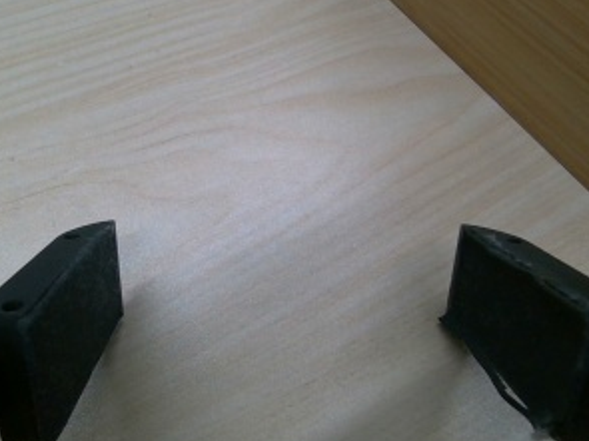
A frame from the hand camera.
How far from the camera would you say the box wall located at (564,78) is (inches)? Just the number. 4.7
Depth estimate for point (34,354), please. In inches, please. Just the number. 2.2
How far from the camera would you say point (336,202) is (inches)? Just the number. 4.6
What's the camera's distance to point (274,378) (inches)? Just the number. 3.7
